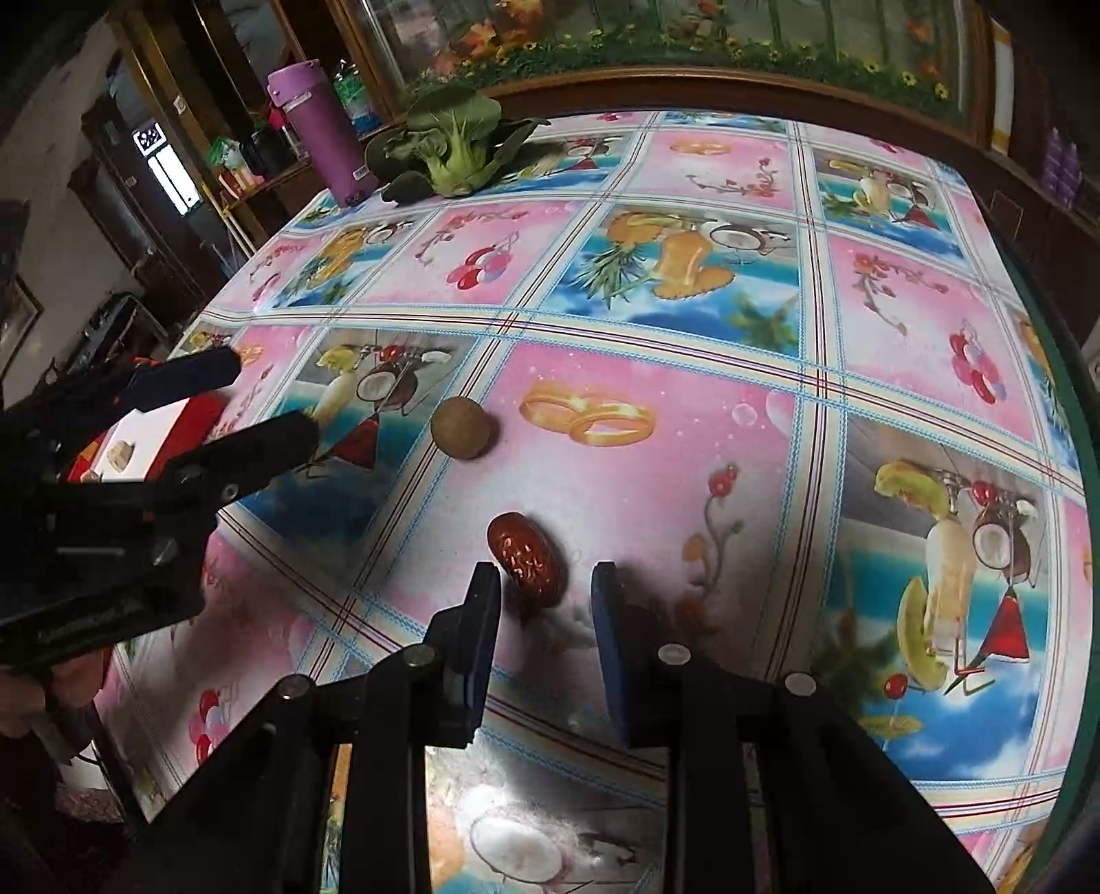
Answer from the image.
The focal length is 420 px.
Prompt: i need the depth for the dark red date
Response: 123 millimeters

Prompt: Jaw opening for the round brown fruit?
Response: 23 millimeters

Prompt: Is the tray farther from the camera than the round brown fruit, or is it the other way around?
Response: The tray

